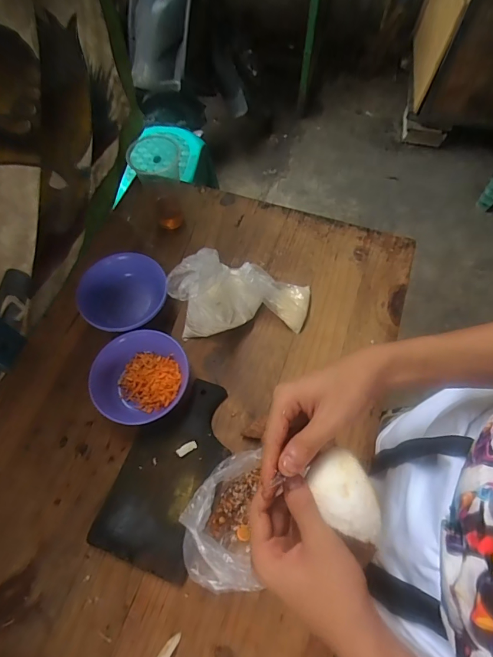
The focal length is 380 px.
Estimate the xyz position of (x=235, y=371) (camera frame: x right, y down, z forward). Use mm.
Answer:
(-18, 72, 646)

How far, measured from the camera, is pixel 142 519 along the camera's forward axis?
0.534 meters

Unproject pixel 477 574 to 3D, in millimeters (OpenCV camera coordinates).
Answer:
(127, 136, 211)

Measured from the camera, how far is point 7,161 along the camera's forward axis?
2.369ft

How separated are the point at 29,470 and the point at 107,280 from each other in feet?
1.109

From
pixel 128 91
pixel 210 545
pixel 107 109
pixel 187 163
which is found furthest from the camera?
pixel 187 163

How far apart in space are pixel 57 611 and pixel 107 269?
520 mm

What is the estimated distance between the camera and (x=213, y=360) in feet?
2.150

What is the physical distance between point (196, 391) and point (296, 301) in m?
0.235

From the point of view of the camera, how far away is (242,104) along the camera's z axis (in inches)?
96.29

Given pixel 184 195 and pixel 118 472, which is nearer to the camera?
pixel 118 472

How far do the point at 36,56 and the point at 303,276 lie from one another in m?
0.638

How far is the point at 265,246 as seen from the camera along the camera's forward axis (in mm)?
789

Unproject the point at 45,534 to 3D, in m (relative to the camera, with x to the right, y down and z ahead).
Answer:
(-0.287, 0.293, 0.547)

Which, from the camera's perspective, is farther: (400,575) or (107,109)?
(107,109)

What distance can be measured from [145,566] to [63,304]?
474 millimetres

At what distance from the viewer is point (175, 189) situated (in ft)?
2.746

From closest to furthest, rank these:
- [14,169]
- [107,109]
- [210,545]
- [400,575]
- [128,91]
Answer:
[400,575] → [210,545] → [14,169] → [107,109] → [128,91]

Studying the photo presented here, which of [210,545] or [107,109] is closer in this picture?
[210,545]

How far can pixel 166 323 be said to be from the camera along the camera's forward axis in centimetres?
69.7

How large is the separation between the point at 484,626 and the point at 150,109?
2.497 m

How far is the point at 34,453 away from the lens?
0.604 meters

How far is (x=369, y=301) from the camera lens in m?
0.701
